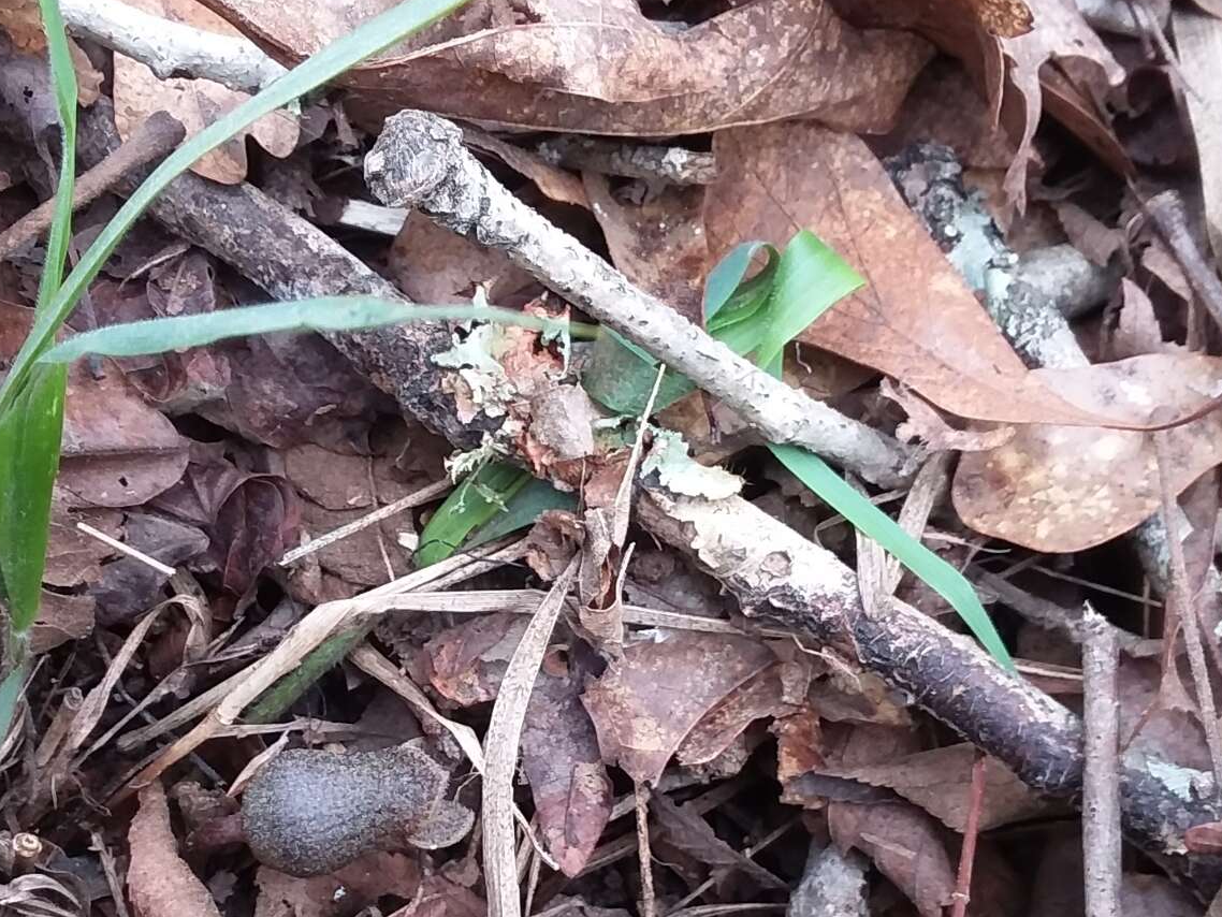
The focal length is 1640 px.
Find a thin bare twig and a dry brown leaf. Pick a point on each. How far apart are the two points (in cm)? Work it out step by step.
Thin bare twig: pixel (1104, 885), depth: about 18.8 cm
Dry brown leaf: pixel (890, 265), depth: about 20.7 cm
Gap across the image: about 7.8 cm
Depth gap = 20.7 - 18.8 = 1.9 cm
Distance = sqrt(gap across the image^2 + depth gap^2) = sqrt(7.8^2 + 1.9^2) = 8.0 cm
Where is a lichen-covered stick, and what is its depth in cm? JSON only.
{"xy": [611, 297], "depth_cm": 19.3}
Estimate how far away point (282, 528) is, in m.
0.201
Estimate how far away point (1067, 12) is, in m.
0.219
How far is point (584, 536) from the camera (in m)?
0.198
